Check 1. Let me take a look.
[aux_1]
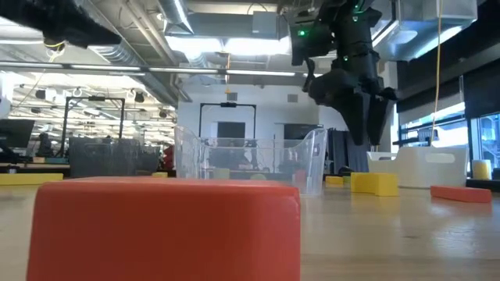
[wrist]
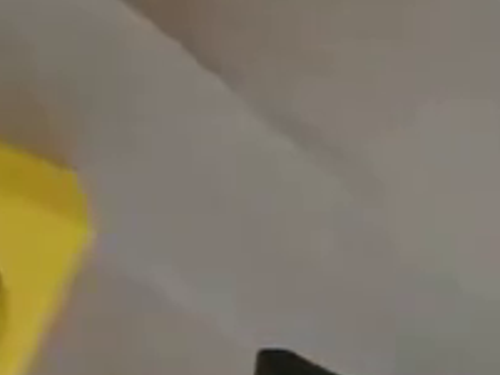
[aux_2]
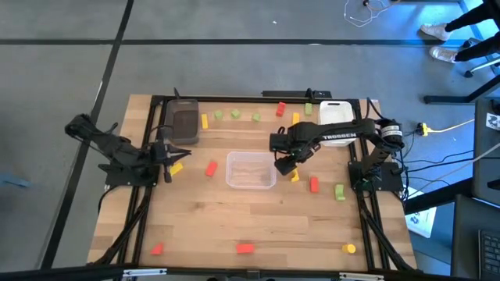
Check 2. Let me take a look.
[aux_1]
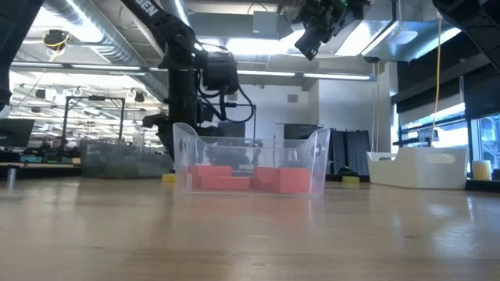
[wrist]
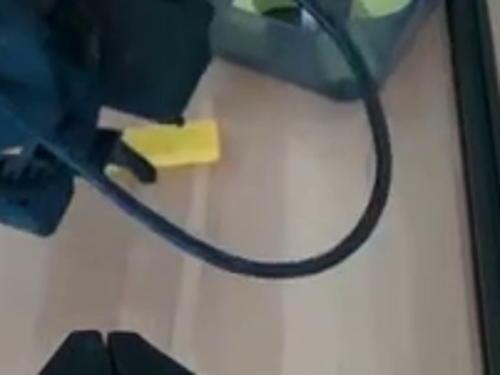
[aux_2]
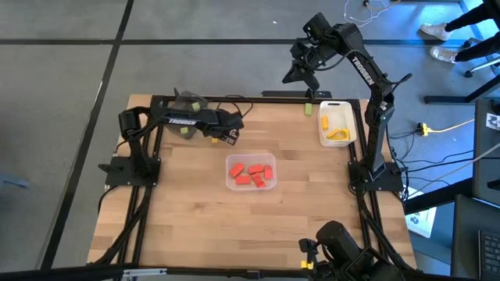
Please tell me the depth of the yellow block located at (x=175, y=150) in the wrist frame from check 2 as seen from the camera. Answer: around 52.6cm
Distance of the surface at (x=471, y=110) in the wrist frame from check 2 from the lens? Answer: around 53.8cm
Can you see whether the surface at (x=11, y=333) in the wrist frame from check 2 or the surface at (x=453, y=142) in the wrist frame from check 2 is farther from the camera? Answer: the surface at (x=453, y=142) in the wrist frame from check 2
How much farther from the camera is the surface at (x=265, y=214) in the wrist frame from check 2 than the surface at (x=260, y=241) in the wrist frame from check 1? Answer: 31.3cm
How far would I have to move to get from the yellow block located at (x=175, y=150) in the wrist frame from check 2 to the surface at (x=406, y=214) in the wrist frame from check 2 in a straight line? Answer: around 14.3cm
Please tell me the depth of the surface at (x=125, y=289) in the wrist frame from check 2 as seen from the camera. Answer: around 47.8cm
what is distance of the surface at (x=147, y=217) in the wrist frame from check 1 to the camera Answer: around 18.2cm
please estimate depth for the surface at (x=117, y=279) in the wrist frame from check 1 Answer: around 18.5cm
